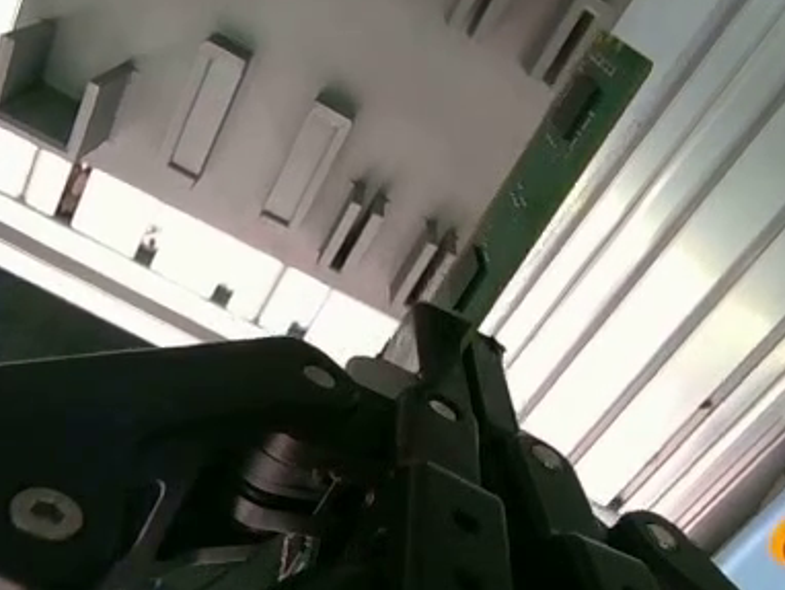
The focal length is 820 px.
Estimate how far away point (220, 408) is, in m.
0.098
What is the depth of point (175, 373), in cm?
9.9
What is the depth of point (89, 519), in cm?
7.4
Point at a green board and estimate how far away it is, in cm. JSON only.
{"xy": [611, 72], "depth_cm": 15.2}
